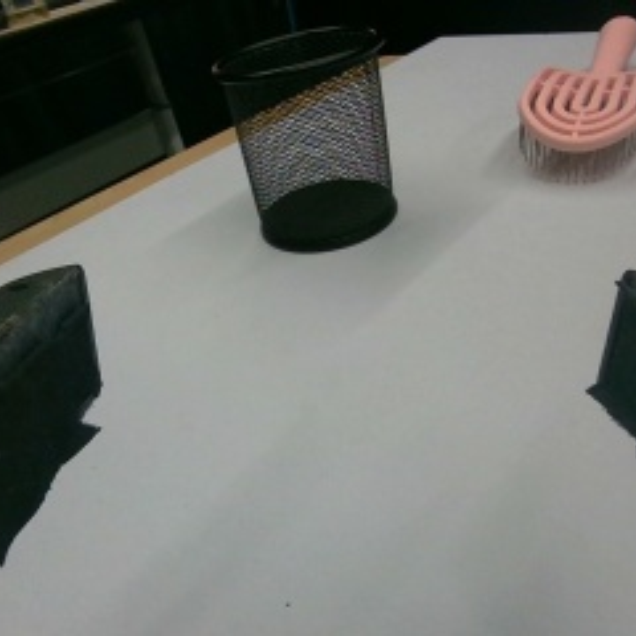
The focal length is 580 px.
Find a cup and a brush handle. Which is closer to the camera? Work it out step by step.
Cup: at (300, 80), depth ≈ 26.9 cm
Brush handle: at (621, 33), depth ≈ 43.1 cm
Comparison: 26.9 < 43.1
Answer: cup
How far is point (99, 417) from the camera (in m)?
0.245
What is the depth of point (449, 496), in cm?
18.1
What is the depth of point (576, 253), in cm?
27.4
